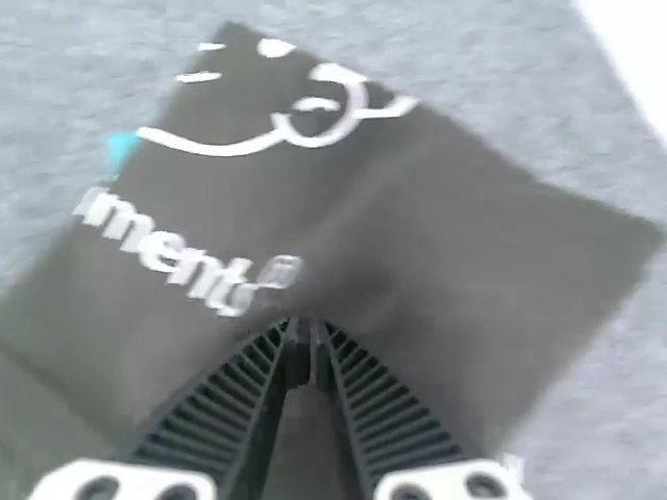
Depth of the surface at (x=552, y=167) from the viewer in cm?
29.1
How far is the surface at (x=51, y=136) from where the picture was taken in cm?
22.5
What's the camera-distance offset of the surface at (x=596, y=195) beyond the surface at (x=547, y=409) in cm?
4.9
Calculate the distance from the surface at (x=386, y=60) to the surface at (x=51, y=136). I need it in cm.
18.6
